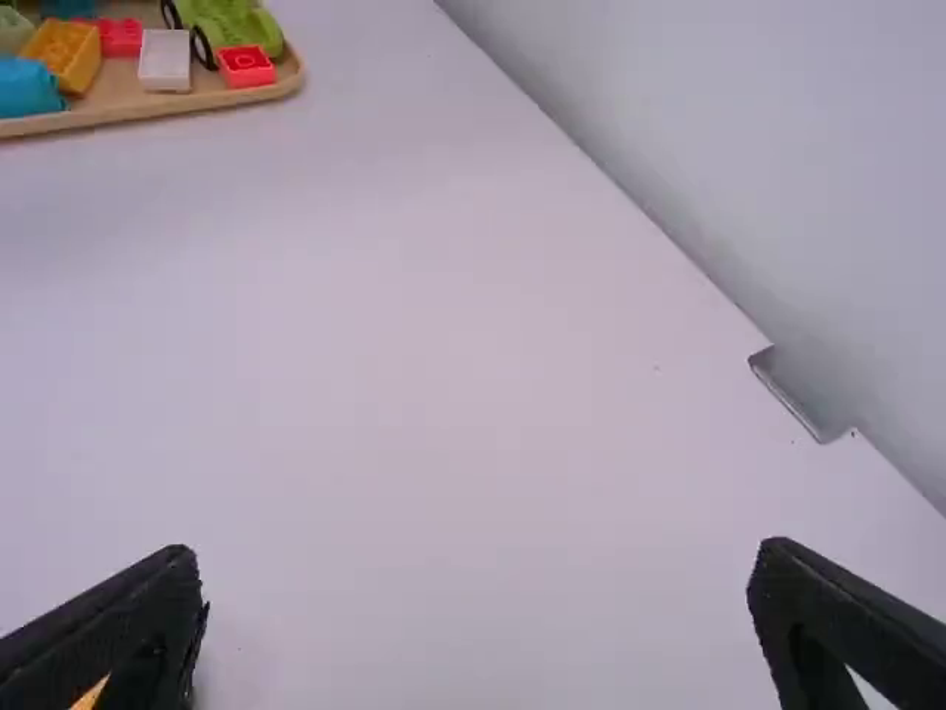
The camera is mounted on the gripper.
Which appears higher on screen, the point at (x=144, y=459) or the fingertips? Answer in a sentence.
In the image, the point at (x=144, y=459) appears higher than the fingertips.
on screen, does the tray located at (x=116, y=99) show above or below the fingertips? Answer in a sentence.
In the camera image, the tray located at (x=116, y=99) is above the fingertips.
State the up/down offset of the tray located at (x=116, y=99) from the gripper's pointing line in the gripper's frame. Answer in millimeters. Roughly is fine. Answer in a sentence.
In the end effector frame, the vertical misalignment between the approach axis and the tray is 63 mm up.
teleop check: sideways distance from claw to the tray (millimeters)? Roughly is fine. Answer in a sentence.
The arm's lateral step to align the jaws with the tray is 249 mm left.
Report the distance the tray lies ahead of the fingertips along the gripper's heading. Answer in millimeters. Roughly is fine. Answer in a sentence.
Along where the gripper points, the separation between its tips and the tray is 361 mm.
